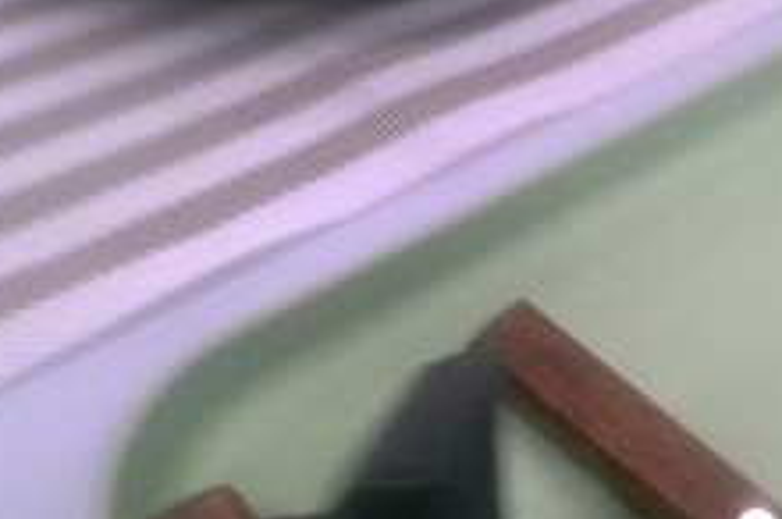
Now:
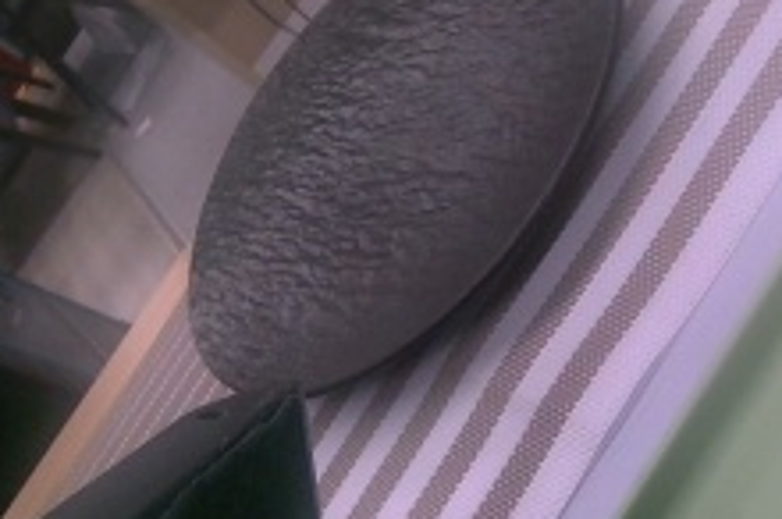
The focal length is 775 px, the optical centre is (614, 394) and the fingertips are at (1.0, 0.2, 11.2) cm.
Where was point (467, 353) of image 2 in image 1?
[312, 24]
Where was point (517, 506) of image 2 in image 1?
[314, 182]
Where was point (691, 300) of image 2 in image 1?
[594, 92]
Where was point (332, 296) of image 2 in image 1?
out of view
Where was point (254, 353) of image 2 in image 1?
out of view
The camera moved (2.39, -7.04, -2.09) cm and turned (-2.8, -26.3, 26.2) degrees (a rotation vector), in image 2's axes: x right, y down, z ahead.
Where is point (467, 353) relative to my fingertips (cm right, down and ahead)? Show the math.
In image 1: (312, 24)
Lens distortion: small
Without the rotation = (312, 24) rotated by (2.8, 26.3, -26.2) degrees = (541, 101)
Disparity in y = 101 − 353 = -252 px
Pixels from centre = 101 − 394 = -293 px
Depth = (focal length × move down − pixels from centre × move ahead) ÷ disparity = (775 × (-7.04) − (-293) × (-2.09)) ÷ (-252) = (-5456 − 612.37) ÷ (-252) = -6068.37 ÷ (-252) = 24.1 cm
Right of the camera = (x − centre x) × depth ÷ focal length = (467 − 614) × 24.1 ÷ 775 = -4.6 cm
Down from the camera = (y − centre y) × depth ÷ focal length = (353 − 394) × 24.1 ÷ 775 = -1.3 cm
From the fingertips = (right, down, depth) − fingertips = (-4.6, -1.3, 24.1) − (1.0, 0.2, 11.2) = (-5.6, -1.5, 12.9) cm
Between the fingers? no
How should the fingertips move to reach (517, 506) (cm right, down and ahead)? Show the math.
In image 1: (314, 182)
Lens distortion: small
Without the rotation = (314, 182) rotated by (2.8, 26.3, -26.2) degrees = (606, 228)
Disparity in y = 228 − 506 = -278 px
Pixels from centre = 228 − 394 = -166 px
Depth = (focal length × move down − pixels from centre × move ahead) ÷ disparity = (775 × (-7.04) − (-166) × (-2.09)) ÷ (-278) = (-5456 − 346.94) ÷ (-278) = -5802.94 ÷ (-278) = 20.9 cm
Right of the camera = (x − centre x) × depth ÷ focal length = (517 − 614) × 20.9 ÷ 775 = -2.6 cm
Down from the camera = (y − centre y) × depth ÷ focal length = (506 − 394) × 20.9 ÷ 775 = 3.0 cm
From the fingertips = (right, down, depth) − fingertips = (-2.6, 3.0, 20.9) − (1.0, 0.2, 11.2) = (-3.6, 2.8, 9.7) cm
Between the fingers? no
